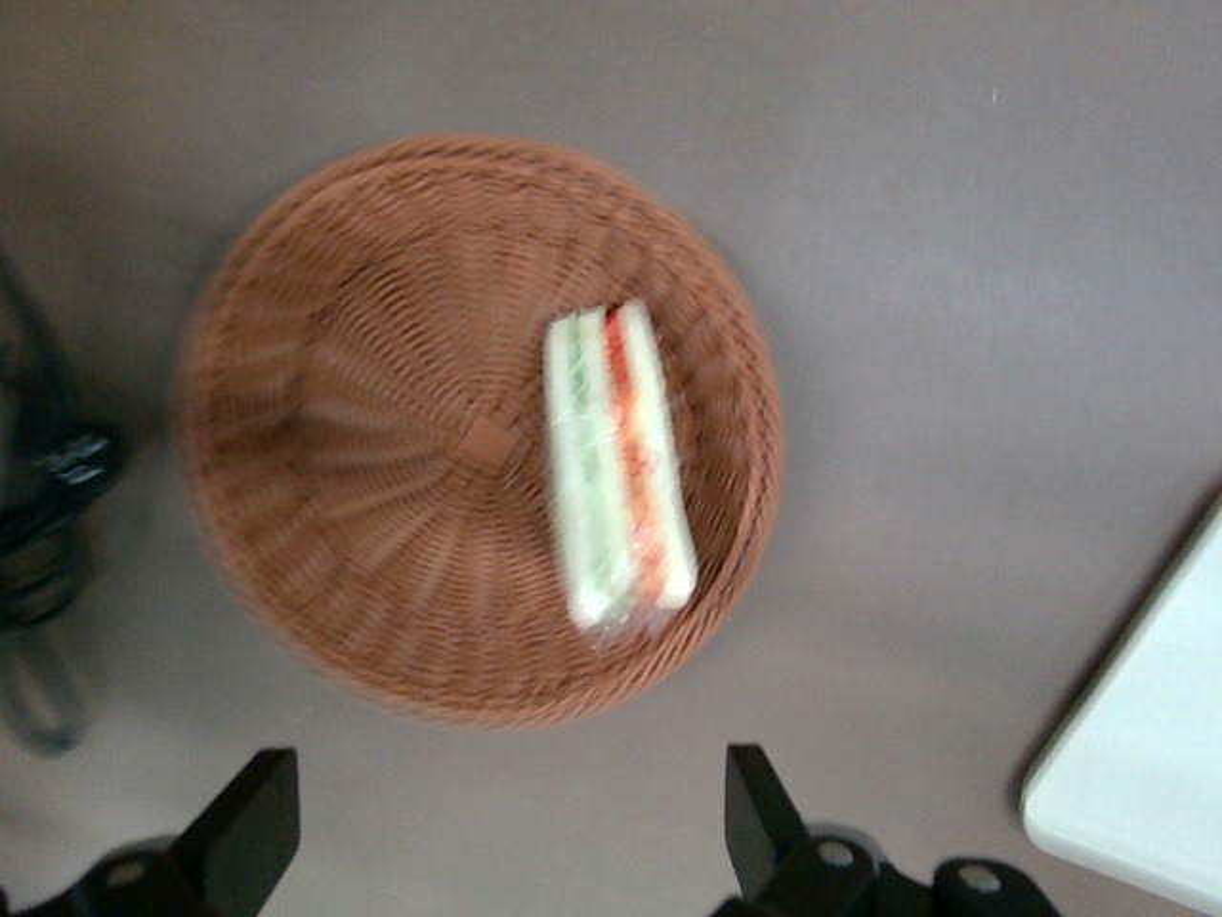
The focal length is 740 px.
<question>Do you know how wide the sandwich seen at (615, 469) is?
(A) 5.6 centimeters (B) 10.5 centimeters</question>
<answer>A</answer>
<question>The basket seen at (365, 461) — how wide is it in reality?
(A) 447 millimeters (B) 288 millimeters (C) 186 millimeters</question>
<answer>B</answer>
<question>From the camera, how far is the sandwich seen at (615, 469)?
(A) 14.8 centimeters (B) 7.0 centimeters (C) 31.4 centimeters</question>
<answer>C</answer>
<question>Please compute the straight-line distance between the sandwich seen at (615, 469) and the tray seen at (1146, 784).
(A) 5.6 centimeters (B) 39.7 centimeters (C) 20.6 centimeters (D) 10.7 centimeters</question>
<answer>B</answer>
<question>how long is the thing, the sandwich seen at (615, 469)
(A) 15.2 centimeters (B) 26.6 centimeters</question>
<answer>A</answer>
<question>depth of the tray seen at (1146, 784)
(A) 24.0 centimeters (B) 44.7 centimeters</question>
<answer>B</answer>
